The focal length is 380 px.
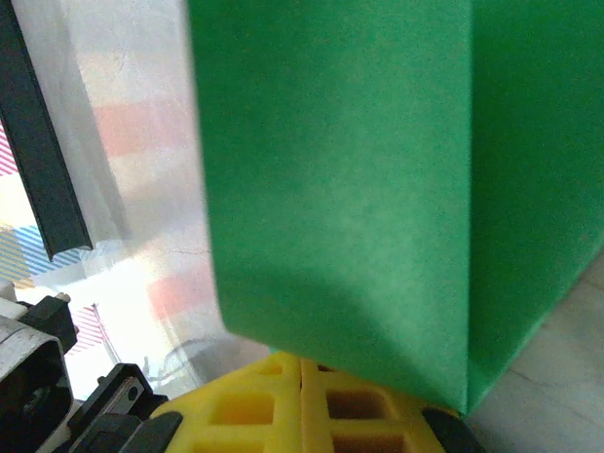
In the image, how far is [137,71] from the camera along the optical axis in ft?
0.467

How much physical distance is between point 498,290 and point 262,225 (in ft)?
0.142

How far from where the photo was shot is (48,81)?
1.109 feet

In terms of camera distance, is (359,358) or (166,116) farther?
(166,116)

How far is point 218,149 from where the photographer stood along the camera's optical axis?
0.259 ft

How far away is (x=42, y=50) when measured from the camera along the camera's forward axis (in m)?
0.313

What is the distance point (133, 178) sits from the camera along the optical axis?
0.192 metres

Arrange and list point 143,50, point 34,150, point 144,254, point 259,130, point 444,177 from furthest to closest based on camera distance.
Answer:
point 34,150
point 144,254
point 143,50
point 259,130
point 444,177

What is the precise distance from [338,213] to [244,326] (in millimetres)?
45

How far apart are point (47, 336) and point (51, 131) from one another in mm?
370

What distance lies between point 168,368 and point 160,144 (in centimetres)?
18.0

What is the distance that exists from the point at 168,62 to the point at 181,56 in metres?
0.011

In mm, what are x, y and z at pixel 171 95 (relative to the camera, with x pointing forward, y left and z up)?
(123, 42, 42)

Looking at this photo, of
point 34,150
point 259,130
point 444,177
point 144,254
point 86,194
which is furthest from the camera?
point 34,150

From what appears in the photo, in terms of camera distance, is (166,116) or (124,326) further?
(124,326)

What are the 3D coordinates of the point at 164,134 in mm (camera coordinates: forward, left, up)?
(139, 50, 34)

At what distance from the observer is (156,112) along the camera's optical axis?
0.139 metres

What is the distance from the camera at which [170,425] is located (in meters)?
0.060

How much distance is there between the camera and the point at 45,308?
124mm

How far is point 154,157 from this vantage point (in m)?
0.156

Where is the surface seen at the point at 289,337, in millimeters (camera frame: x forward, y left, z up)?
(80, 3, -23)

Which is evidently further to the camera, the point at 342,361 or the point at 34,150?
the point at 34,150

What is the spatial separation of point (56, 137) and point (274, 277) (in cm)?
42.8
